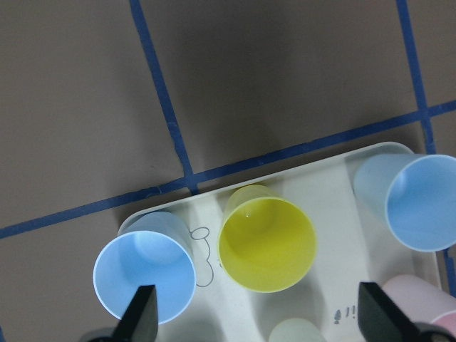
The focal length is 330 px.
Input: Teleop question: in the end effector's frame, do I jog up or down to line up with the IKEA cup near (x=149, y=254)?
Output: You'd move down.
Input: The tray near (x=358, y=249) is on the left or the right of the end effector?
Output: Right, no doubt.
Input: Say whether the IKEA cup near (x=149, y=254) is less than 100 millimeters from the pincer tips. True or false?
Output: false
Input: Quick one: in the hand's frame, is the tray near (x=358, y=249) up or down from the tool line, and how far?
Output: The gripper should go 0.024 meters down.
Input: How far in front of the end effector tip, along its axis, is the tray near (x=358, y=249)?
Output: 0.126 meters forward.
